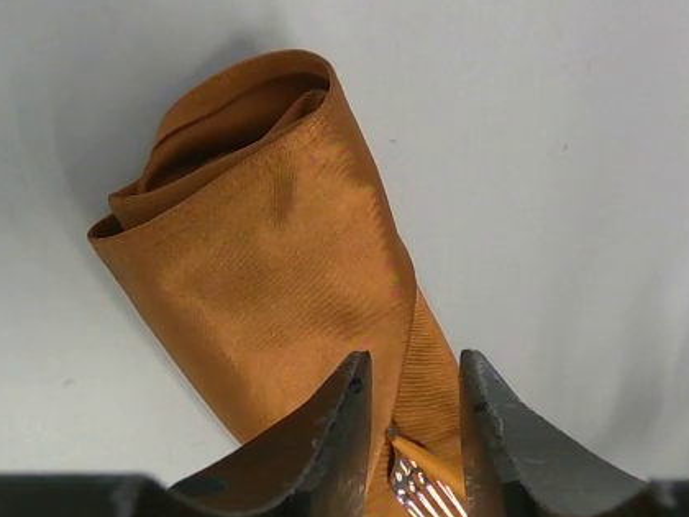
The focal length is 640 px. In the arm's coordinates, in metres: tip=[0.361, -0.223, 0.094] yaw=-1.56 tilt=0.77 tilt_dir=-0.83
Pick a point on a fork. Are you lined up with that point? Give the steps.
Fork: pixel (427, 498)
Going straight down, the gripper lands at: (307, 292)
Gap right in the image ≈ 0.054 m
Gap up in the image ≈ -0.115 m
Image right, in the arm's axes = (cos(yaw), sin(yaw)) = (cos(-1.56), sin(-1.56)) = (0.011, -1.000)
Image up, in the arm's axes = (-sin(yaw), cos(yaw)) = (1.000, 0.011)
Move = gap right × image right + gap up × image up = 0.054 × (0.011, -1.000) + (-0.115) × (1.000, 0.011) = (-0.114, -0.055) m
New position = tip + move = (0.361, -0.223) + (-0.114, -0.055) = (0.247, -0.278) m
Length of the move = √((-0.114)² + (-0.055)²) = 0.127 m
Lined up (within 0.02 m)? 0.127 ≥ 0.02, so no
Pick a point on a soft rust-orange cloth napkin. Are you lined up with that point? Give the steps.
Soft rust-orange cloth napkin: pixel (253, 243)
Going straight down, the gripper lands at: (307, 292)
Gap right in the image ≈ -0.016 m
Gap up in the image ≈ 0.019 m
Image right, in the arm's axes = (cos(yaw), sin(yaw)) = (cos(-1.56), sin(-1.56)) = (0.011, -1.000)
Image up, in the arm's axes = (-sin(yaw), cos(yaw)) = (1.000, 0.011)
Move = gap right × image right + gap up × image up = -0.016 × (0.011, -1.000) + 0.019 × (1.000, 0.011) = (0.019, 0.016) m
New position = tip + move = (0.361, -0.223) + (0.019, 0.016) = (0.380, -0.207) m
Length of the move = √(0.019² + 0.016²) = 0.025 m
Lined up (within 0.02 m)? 0.025 ≥ 0.02, so no
